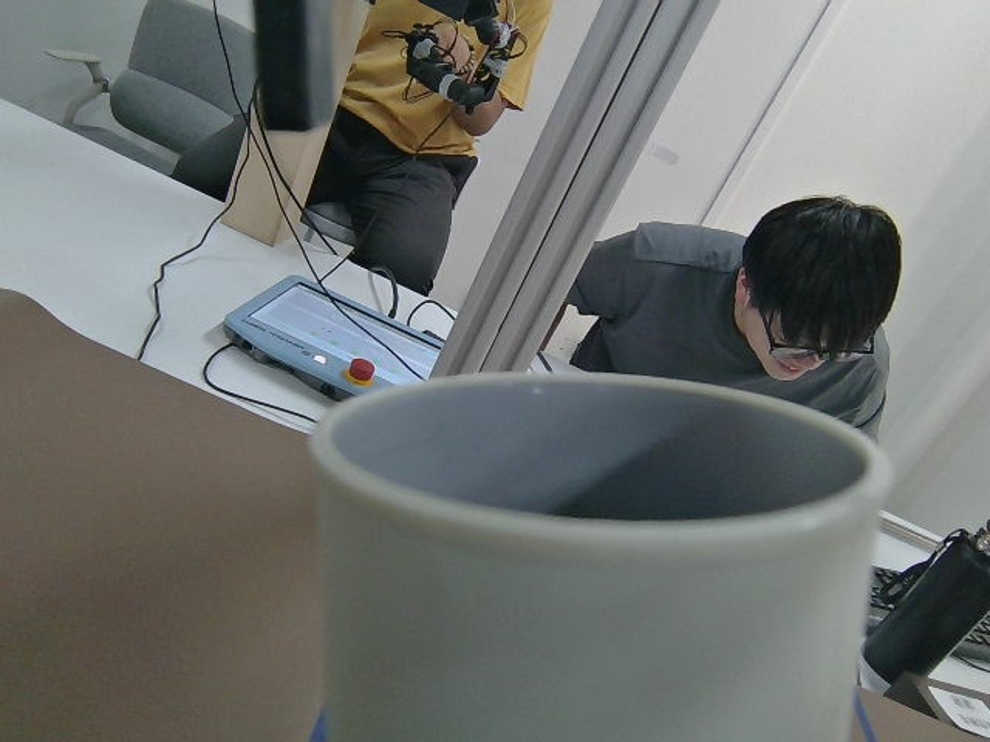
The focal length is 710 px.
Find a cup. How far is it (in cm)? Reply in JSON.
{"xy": [579, 557], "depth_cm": 7.6}
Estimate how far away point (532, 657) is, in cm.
7.9
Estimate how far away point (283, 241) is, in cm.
120.2
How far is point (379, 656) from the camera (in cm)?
8.9
